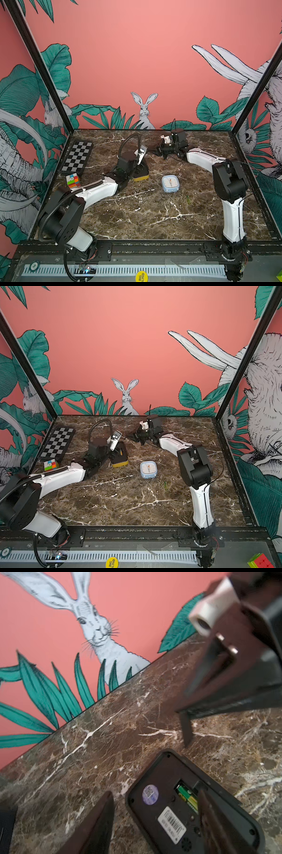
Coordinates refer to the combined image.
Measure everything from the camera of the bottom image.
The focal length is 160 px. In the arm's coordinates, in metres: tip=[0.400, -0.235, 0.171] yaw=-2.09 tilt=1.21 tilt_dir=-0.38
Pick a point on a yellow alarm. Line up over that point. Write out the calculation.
Yellow alarm: pixel (178, 767)
Going straight down, the gripper lands at: (192, 825)
Gap right in the image ~ -0.008 m
Gap up in the image ~ 0.064 m
Image right, in the arm's axes = (cos(yaw), sin(yaw)) = (cos(-2.09), sin(-2.09)) = (-0.496, -0.868)
Image up, in the arm's axes = (-sin(yaw), cos(yaw)) = (0.868, -0.496)
Move = gap right * image right + gap up * image up = -0.008 * (-0.496, -0.868) + 0.064 * (0.868, -0.496) = (0.060, -0.025) m
New position = tip + move = (0.400, -0.235) + (0.060, -0.025) = (0.460, -0.260) m
Distance to move = sqrt(0.060**2 + (-0.025)**2) = 0.065 m
Already lined up (within 0.02 m)? 0.065 >= 0.02, so no
